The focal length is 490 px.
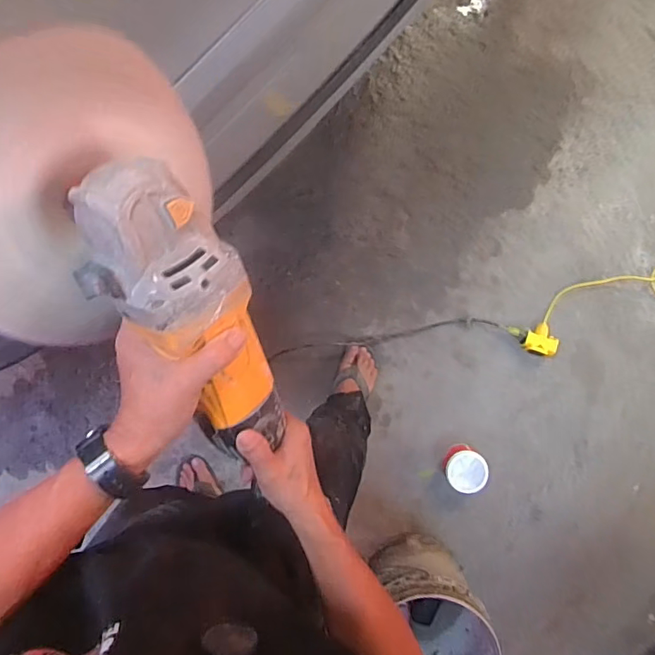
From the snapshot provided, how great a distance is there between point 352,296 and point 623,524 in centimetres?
93.9

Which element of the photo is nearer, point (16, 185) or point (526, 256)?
point (16, 185)

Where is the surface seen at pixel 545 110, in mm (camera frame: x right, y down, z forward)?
(567, -564, 1267)

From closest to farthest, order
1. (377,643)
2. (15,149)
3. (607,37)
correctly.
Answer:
(15,149) < (377,643) < (607,37)

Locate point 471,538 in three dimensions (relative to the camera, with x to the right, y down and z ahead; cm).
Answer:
(39.0, 56.9, 131.2)

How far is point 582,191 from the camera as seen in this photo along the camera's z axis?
4.168ft

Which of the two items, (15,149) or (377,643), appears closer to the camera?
(15,149)

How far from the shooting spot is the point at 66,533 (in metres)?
0.37

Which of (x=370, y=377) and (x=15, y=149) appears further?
(x=370, y=377)

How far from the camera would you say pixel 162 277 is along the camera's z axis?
34.1 centimetres

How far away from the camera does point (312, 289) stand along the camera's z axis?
1.33 meters

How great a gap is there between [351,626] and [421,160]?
3.682 feet

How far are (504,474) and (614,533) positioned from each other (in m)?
0.31

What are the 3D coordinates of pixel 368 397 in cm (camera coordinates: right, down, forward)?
(11.0, 18.7, 128.8)

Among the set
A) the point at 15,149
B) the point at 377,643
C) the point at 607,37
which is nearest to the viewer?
the point at 15,149

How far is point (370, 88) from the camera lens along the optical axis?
126.7 centimetres

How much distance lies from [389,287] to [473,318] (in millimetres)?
234

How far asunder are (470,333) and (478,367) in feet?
0.30

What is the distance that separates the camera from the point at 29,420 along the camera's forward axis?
1.30 meters

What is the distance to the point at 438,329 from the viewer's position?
1.30 meters

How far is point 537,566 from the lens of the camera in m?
1.30

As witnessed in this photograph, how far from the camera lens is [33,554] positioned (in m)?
0.35

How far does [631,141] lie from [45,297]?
4.655 ft
